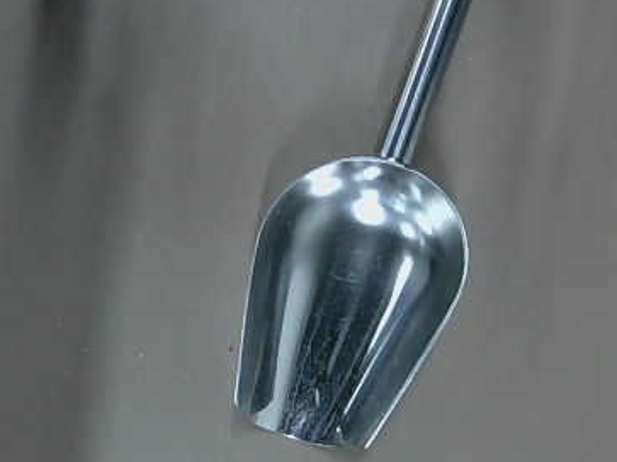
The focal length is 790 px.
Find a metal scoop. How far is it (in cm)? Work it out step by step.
Location: (357, 304)
Edge pixels: (317, 168), (466, 242)
Span in the image = sqrt((466 - 317)^2 + (242 - 168)^2) = 166 px
True span ≈ 7.6 cm
Depth = focal length * true span / span in the image = 790 * 7.6 / 166 = 36.2 cm
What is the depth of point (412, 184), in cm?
35.0
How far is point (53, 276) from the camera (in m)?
0.393
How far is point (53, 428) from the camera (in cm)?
39.5
